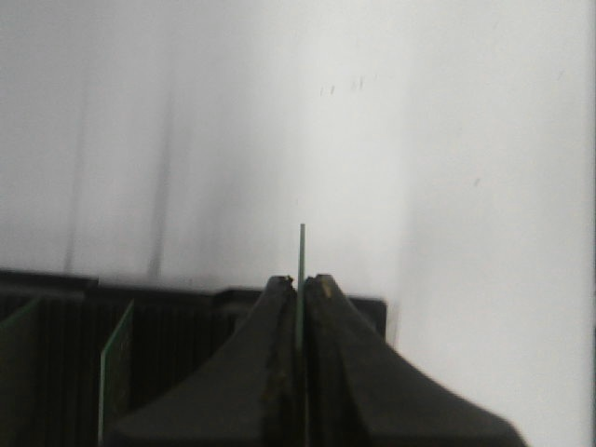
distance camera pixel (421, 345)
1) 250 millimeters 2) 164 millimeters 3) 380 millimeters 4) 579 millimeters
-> 1)
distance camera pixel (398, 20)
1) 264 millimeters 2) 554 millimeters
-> 1)
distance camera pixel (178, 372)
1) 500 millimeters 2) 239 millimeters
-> 2)
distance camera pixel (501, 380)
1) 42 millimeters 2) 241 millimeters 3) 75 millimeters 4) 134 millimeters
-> 2)
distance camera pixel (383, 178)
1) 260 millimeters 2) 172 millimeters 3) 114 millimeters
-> 1)
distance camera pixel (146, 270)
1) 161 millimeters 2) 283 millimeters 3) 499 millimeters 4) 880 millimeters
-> 2)
